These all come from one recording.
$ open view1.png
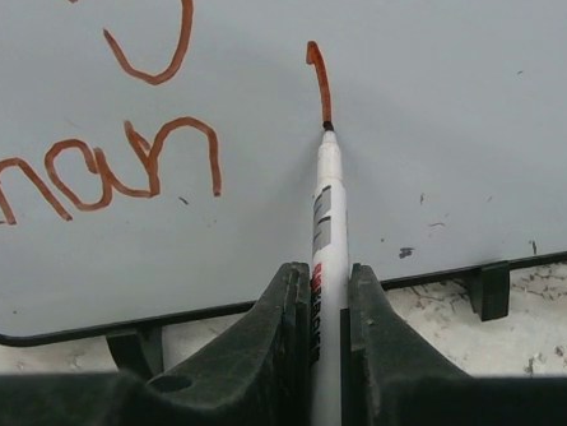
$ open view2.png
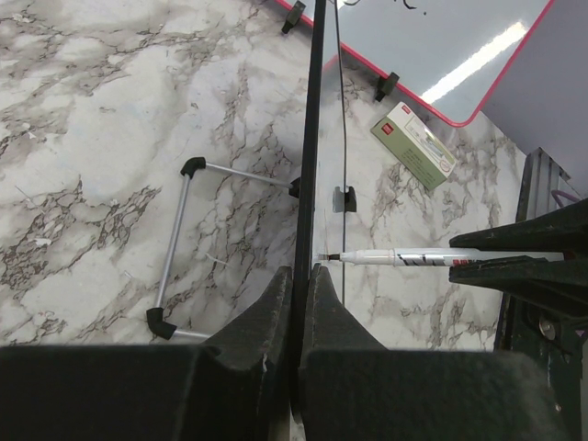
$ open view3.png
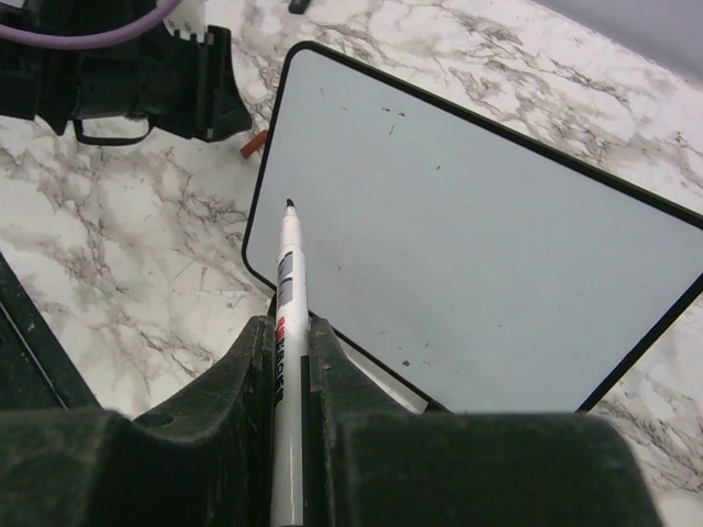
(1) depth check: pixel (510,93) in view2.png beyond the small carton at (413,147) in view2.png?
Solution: Yes.
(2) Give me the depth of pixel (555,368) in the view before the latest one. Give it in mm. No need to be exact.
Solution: 463
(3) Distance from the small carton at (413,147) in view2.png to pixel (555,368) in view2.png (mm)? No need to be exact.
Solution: 325
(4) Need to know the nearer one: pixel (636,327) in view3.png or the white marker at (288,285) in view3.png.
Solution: white marker at (288,285) in view3.png
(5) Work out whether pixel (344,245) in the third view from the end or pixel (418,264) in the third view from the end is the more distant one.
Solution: pixel (418,264) in the third view from the end
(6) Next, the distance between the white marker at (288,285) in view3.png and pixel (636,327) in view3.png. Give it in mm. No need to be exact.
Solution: 228
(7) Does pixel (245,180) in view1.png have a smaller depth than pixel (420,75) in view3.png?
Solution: Yes.
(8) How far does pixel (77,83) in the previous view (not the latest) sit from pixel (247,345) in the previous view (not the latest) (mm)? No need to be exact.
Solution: 343
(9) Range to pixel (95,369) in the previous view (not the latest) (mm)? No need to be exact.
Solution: 35
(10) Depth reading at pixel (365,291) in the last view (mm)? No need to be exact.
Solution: 381
